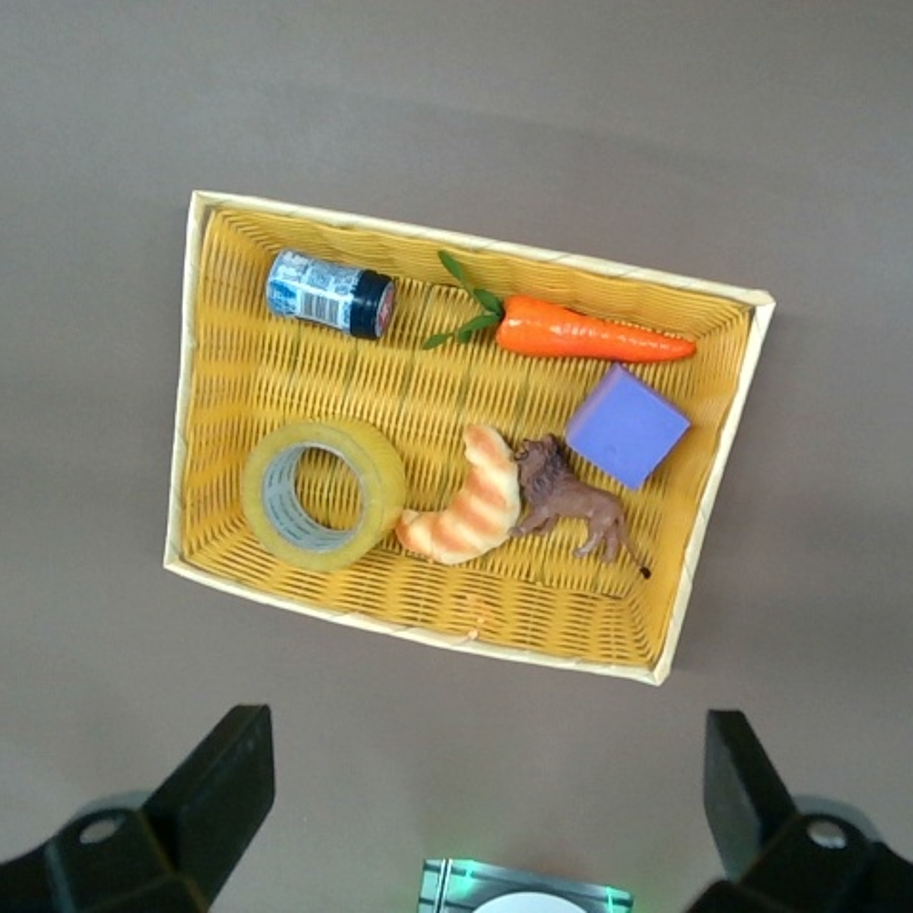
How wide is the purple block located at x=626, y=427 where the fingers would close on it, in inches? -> Something like 2.6 in.
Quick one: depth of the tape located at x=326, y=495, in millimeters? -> 595 mm from the camera.
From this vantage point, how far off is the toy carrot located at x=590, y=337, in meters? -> It's about 0.528 m away.
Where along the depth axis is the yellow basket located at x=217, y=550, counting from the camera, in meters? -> Depth: 0.577 m.
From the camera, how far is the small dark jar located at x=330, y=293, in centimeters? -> Maybe 50.6 cm.
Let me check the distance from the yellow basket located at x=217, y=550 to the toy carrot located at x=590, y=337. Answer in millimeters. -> Roughly 334 mm.
